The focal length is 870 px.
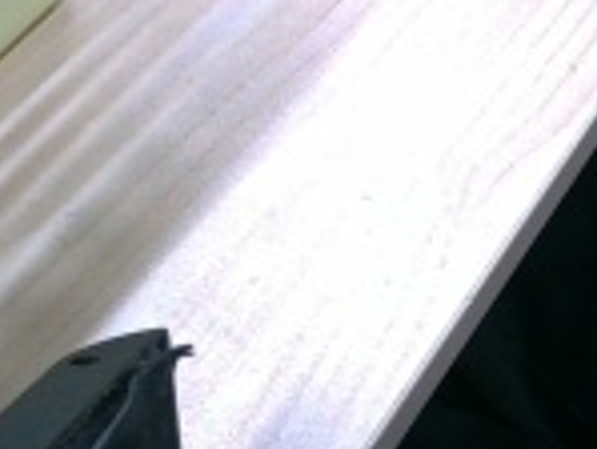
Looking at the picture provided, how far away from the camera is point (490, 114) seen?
5.69 inches

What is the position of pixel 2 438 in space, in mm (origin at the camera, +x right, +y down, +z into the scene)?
(-24, 18, 74)

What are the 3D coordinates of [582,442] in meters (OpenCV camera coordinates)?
(0.096, 0.073, 0.278)

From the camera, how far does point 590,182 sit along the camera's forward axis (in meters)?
0.30

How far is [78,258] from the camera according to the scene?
0.14 meters

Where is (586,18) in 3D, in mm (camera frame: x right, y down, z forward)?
(52, -37, 153)

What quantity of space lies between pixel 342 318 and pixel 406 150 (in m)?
0.03

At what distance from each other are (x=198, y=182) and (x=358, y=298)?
3.2cm

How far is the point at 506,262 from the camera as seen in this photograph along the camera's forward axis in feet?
0.44

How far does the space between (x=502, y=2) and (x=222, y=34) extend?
5.0 cm

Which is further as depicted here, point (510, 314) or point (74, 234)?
point (510, 314)

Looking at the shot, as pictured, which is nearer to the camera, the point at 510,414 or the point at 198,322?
the point at 198,322

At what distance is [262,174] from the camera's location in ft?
0.47

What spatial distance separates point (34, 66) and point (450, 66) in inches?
2.75

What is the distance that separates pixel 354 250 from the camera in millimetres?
133

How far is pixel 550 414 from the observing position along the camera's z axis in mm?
288

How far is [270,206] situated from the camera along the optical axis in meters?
0.14

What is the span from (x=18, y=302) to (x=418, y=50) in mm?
77

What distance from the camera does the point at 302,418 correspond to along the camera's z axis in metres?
0.12

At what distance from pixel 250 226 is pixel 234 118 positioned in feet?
0.07
